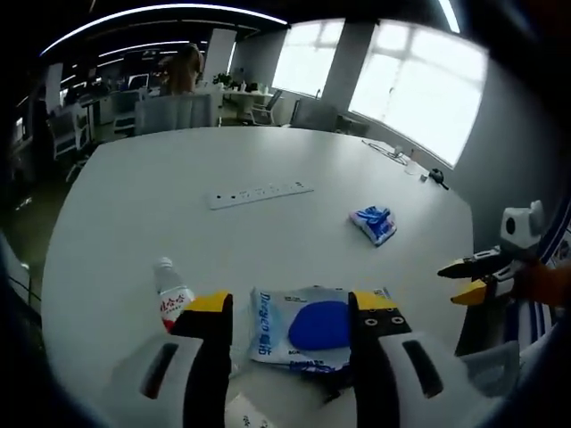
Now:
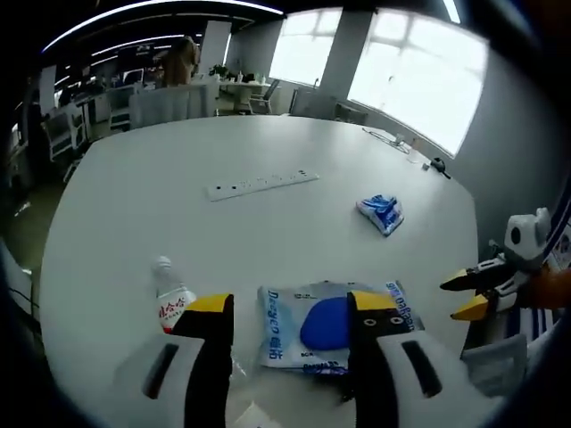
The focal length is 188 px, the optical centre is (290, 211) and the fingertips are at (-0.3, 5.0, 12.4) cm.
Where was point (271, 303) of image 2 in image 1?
[263, 304]
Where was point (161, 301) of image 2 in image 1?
[162, 297]
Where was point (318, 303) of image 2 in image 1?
[307, 306]
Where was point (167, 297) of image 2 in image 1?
[168, 293]
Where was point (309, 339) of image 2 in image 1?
[296, 338]
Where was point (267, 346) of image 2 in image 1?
[257, 342]
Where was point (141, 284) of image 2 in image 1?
[141, 283]
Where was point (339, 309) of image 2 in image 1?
[328, 312]
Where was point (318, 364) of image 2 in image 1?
[304, 361]
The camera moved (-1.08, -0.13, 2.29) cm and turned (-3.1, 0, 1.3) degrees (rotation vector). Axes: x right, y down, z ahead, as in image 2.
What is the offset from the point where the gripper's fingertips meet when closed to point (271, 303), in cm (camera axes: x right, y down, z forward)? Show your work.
Match in image 1: (263, 304)
Lens distortion: too large to triangulate
Estimated depth ≈ 20.8 cm
Right of the camera ≈ -2.3 cm
Down from the camera ≈ 11.2 cm
Offset = (right, down, depth) - fingertips = (-2.3, 11.2, 20.8) - (-0.3, 5.0, 12.4) = (-2.0, 6.2, 8.4) cm
If I closed now, would that point be between the fingertips? no
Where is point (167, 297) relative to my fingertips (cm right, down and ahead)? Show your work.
Match in image 1: (168, 293)
Lens distortion: noticeable, but triangulation still works here
Without the rotation = (168, 293) rotated by (3.1, 0, -1.3) degrees = (172, 284)
Shift in y = 284 - 297 = -13 px
Pixels from centre = 284 - 211 = 73 px
Depth = (focal length · move down - pixels from centre · move ahead) / shift = (188 · (-0.13) - 73 · 2.29) / (-13) = (-24.44 - 167.17) / (-13) = -191.61 / (-13) = 14.7 cm
Right of the camera ≈ -12.6 cm
Down from the camera ≈ 8.8 cm
Offset = (right, down, depth) - fingertips = (-12.6, 8.8, 14.7) - (-0.3, 5.0, 12.4) = (-12.3, 3.8, 2.3) cm
If I closed now, would that point be between the fingertips? no
